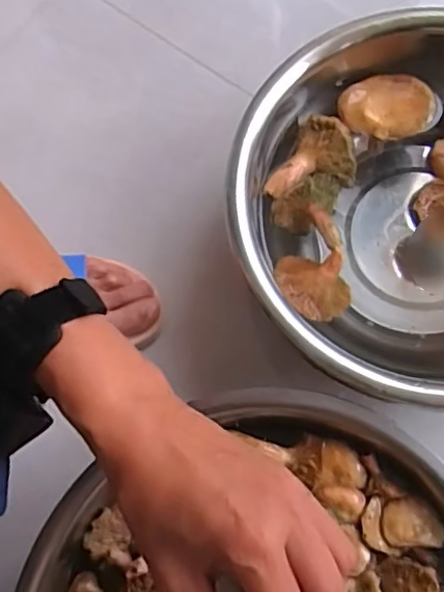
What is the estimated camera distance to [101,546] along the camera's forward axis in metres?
0.432

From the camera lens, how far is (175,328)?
556 mm

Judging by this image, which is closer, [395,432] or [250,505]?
[250,505]

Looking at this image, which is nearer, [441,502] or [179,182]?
[441,502]

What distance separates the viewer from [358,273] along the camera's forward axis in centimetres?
51.6

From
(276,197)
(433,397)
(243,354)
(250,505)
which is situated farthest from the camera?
(243,354)

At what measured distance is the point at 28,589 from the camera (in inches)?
16.25

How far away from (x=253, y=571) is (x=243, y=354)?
0.298 m

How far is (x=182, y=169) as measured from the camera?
0.606 metres

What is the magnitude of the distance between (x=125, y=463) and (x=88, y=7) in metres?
0.569

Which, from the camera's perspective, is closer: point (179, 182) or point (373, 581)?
point (373, 581)

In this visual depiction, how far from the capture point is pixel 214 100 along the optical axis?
2.054 ft

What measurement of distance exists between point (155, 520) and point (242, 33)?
0.537m

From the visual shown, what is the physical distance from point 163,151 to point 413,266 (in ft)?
0.922

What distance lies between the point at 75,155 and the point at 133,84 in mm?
102

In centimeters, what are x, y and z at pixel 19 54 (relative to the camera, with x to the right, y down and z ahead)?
(-21.6, -26.1, 66.8)

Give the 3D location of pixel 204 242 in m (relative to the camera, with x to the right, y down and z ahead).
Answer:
(-0.014, -0.051, 0.564)

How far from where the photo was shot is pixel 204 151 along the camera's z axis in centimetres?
60.7

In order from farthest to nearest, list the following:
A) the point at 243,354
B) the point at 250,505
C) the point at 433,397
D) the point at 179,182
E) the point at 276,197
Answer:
the point at 179,182 > the point at 243,354 > the point at 276,197 > the point at 433,397 > the point at 250,505

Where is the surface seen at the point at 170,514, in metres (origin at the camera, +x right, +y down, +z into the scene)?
(-0.022, 0.099, 0.268)

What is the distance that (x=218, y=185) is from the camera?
0.585 m

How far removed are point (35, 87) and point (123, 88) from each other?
0.093 m

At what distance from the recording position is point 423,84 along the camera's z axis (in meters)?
0.506
